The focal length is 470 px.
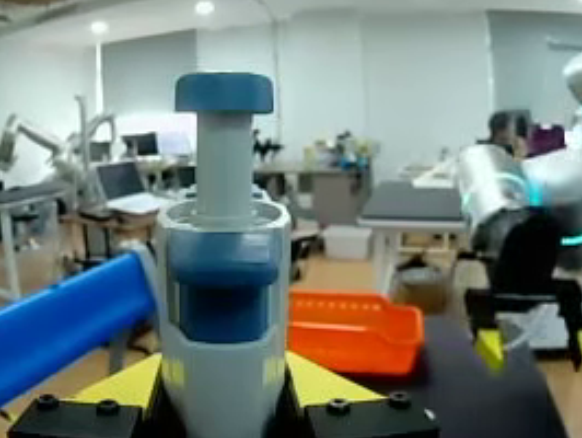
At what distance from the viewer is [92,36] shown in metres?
5.287

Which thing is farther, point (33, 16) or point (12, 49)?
point (12, 49)

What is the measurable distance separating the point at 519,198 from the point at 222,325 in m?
0.540

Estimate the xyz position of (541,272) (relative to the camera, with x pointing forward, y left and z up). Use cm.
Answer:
(43.3, -26.2, -5.9)

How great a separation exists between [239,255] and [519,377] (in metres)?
0.773

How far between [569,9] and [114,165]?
535.8 centimetres

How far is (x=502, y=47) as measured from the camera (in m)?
4.933

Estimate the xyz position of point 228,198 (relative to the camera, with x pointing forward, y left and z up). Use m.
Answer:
(0.076, 0.010, 0.003)

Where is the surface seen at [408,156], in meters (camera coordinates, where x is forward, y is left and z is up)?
(5.359, -1.395, 0.712)

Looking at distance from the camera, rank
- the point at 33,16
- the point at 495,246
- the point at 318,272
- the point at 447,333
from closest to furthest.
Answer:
the point at 495,246
the point at 447,333
the point at 318,272
the point at 33,16

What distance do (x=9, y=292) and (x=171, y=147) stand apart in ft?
11.432

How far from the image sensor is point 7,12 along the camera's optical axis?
3919 mm

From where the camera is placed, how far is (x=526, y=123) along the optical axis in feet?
16.020

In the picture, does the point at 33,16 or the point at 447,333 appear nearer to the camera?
the point at 447,333

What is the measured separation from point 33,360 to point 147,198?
7.709 feet

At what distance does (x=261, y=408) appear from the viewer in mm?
77

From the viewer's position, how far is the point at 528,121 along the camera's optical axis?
493.5 centimetres

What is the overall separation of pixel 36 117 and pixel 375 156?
4243 mm

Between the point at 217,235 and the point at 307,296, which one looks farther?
the point at 307,296

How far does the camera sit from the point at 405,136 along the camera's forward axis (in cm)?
533.0

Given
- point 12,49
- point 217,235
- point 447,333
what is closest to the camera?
point 217,235

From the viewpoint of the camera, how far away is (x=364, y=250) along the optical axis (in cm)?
400.4

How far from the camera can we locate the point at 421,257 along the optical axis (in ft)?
9.673
